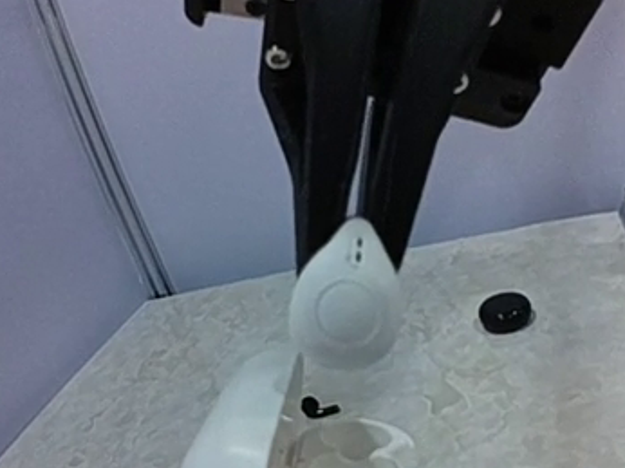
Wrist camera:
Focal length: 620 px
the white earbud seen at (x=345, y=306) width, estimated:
1.5 centimeters
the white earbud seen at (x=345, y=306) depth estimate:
8.2 centimeters
